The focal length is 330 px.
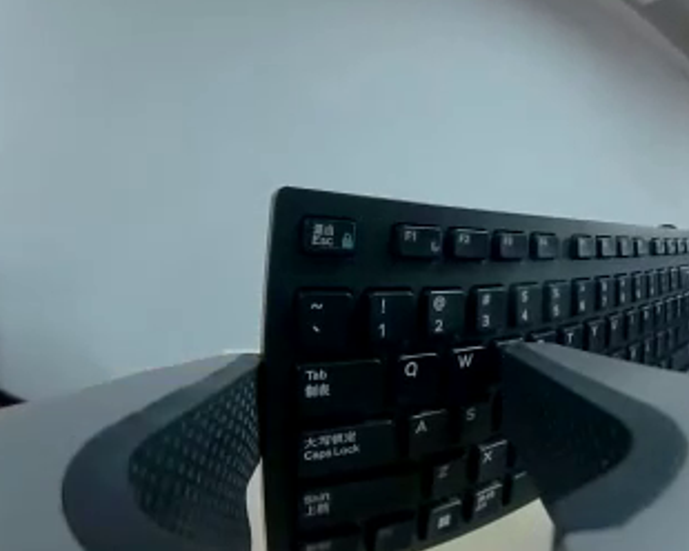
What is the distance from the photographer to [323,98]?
1.086 metres

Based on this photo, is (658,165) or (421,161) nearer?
(421,161)

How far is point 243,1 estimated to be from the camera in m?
0.941

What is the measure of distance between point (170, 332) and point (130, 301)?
176 millimetres

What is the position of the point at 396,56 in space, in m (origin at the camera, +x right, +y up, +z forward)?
(0.183, 0.829, 1.083)

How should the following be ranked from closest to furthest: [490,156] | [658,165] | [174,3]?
[174,3] < [490,156] < [658,165]

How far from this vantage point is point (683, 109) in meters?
1.452

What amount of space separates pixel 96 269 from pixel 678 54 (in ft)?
11.430

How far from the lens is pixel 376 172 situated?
1183 mm

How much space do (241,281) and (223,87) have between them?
67.8cm

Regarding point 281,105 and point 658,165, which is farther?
point 658,165

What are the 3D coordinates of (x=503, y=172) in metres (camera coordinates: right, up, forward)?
(0.677, 0.421, 1.274)

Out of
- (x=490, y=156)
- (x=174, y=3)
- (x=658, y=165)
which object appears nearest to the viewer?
(x=174, y=3)

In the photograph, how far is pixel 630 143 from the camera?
1.389 meters

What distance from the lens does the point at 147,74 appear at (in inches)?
38.11

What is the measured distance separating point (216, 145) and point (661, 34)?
2.696 metres

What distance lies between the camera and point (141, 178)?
3.472 feet

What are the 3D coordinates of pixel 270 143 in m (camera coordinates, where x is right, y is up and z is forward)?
(-0.269, 0.445, 1.097)

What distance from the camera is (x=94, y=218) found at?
1062 mm

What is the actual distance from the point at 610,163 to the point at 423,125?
45.00 inches

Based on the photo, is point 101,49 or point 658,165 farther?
point 658,165

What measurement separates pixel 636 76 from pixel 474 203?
4.862 feet

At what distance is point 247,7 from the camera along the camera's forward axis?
95.2 centimetres
